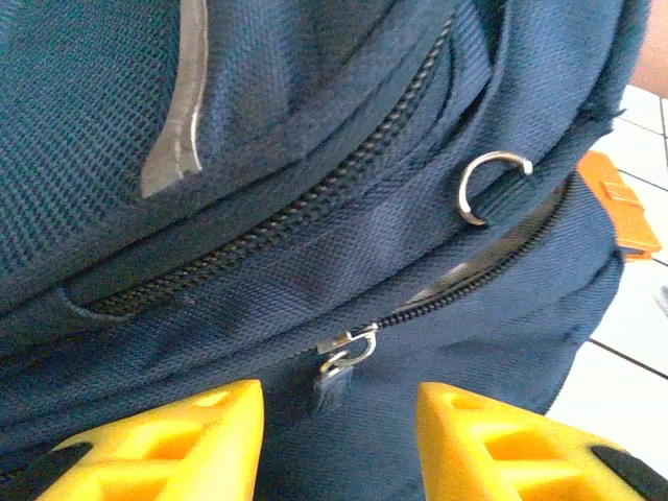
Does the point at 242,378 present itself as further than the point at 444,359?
No

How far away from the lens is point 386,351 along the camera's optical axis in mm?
102

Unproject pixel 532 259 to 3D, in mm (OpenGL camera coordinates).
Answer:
(50, -2, -103)

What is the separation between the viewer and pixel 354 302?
8.2 centimetres

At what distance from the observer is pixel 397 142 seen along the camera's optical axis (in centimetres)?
7.2

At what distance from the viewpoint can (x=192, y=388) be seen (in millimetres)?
81

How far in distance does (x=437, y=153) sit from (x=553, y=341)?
81mm

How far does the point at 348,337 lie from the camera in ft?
0.28

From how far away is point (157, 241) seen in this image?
73mm

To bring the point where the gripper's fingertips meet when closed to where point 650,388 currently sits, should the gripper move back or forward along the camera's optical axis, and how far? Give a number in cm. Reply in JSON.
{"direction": "forward", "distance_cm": 13.9}

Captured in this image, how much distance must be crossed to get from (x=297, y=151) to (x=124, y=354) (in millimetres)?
50

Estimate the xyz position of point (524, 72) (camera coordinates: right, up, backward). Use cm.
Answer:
(3.7, 3.4, -7.8)

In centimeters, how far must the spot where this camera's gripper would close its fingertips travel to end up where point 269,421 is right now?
2.1

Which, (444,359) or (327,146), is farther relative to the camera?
(444,359)

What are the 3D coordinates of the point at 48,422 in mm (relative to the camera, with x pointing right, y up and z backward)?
(-54, -32, -78)

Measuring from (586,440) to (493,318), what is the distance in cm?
4.4

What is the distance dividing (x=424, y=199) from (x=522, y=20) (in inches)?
1.50

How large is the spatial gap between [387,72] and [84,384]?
0.256 ft

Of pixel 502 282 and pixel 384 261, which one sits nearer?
pixel 384 261

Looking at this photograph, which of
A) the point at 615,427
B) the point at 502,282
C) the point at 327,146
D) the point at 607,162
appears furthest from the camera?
the point at 607,162

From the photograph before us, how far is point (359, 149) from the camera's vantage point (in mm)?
72

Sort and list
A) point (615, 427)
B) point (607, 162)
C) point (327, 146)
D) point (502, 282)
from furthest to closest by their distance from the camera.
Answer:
point (607, 162)
point (615, 427)
point (502, 282)
point (327, 146)

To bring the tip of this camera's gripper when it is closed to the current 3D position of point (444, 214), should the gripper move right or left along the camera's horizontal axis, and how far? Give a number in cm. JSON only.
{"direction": "right", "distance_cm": 2.1}

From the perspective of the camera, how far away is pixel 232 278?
0.254 feet

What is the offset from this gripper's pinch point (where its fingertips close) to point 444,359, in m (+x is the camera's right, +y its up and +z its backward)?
(0.030, 0.005, -0.021)

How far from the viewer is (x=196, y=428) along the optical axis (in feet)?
0.23
